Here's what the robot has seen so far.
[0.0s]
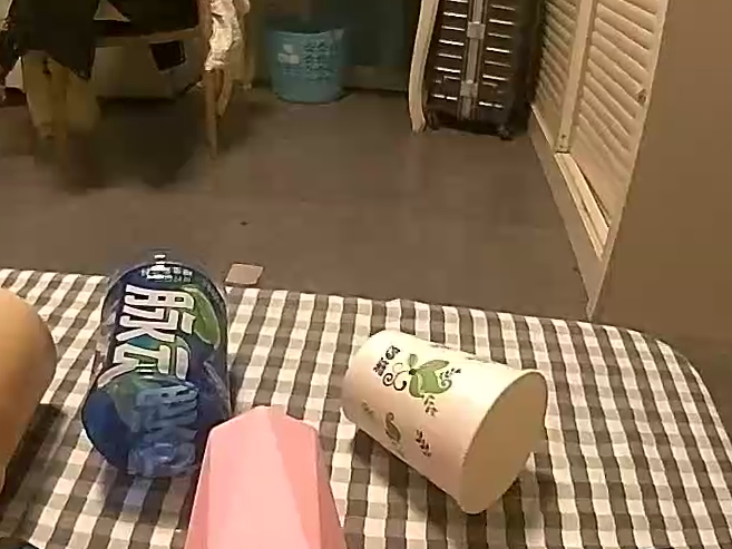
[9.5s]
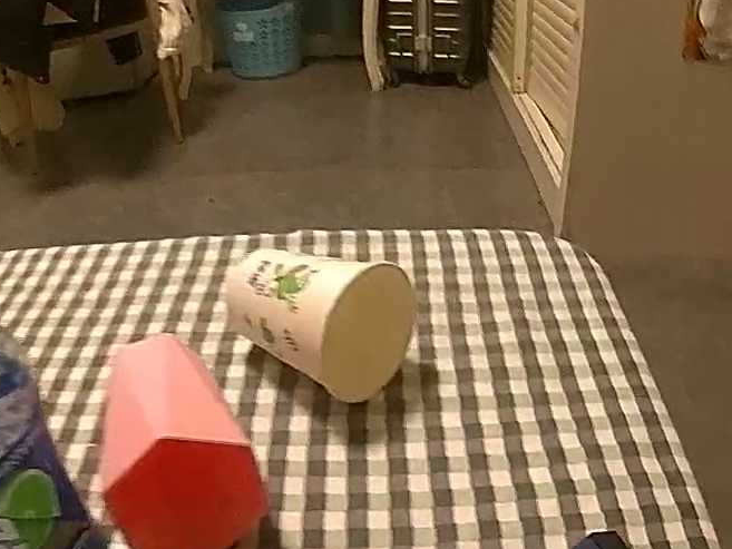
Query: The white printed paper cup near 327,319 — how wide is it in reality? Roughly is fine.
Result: Roughly 60 millimeters
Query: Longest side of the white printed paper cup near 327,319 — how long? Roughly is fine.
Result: Roughly 97 millimeters
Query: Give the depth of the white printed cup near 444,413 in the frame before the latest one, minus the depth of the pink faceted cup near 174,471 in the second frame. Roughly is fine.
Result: 39 millimeters
